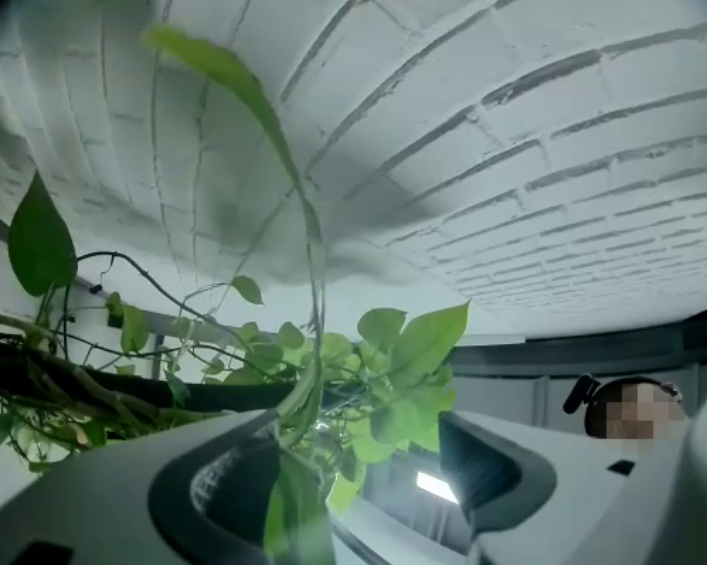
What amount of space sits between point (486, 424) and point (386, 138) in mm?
256

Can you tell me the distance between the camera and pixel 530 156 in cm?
18.4

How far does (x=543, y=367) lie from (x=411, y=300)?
6.374 feet

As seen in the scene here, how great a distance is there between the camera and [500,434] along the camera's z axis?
0.207ft

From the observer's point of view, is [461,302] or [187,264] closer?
[187,264]

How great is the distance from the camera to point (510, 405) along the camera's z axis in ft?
4.74

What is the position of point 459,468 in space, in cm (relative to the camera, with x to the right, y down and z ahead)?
(4.7, 8.1, 6.7)

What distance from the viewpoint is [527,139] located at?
167mm

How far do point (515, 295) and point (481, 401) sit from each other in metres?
1.69

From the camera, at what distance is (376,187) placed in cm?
27.7

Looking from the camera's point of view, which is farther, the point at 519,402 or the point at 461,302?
the point at 519,402

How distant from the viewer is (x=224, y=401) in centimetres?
33.5

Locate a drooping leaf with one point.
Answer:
[298, 551]

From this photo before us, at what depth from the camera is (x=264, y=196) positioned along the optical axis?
0.30 metres

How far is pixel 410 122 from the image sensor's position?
0.18 m

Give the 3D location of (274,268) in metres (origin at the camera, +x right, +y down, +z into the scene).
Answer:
(-0.212, -0.040, 0.558)

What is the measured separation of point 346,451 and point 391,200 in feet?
1.91

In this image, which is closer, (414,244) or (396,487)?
(414,244)
